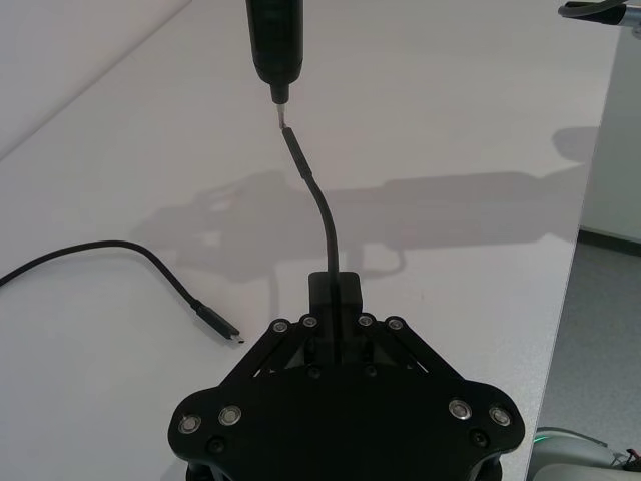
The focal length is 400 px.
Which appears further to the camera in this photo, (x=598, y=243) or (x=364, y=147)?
(x=598, y=243)

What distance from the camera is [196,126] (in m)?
0.404

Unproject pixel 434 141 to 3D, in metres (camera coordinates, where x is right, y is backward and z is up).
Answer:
(0.091, -0.319, 0.075)

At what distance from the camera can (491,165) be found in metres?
0.294

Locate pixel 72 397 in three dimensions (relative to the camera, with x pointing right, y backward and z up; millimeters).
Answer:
(-149, -233, -97)

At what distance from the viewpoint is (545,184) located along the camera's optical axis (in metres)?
0.276

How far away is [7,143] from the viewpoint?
0.418 metres

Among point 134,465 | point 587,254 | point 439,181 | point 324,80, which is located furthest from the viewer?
point 587,254

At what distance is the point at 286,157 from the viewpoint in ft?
1.121

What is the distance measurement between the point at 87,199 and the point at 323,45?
301 mm

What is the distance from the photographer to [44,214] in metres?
0.348

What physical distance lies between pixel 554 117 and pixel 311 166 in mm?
203

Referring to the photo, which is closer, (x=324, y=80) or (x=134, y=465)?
(x=134, y=465)

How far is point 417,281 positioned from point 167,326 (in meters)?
0.160

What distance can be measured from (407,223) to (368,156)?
0.077m

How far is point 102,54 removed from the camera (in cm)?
50.0

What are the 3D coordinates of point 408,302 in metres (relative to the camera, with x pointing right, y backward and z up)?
(0.051, -0.232, -0.040)

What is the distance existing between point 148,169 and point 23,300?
0.146 metres

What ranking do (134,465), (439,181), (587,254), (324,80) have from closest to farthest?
(134,465) < (439,181) < (324,80) < (587,254)

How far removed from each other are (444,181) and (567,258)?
0.311 feet

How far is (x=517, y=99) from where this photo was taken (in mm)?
341

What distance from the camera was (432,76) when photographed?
1.252 ft

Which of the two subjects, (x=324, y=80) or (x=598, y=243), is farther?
(x=598, y=243)
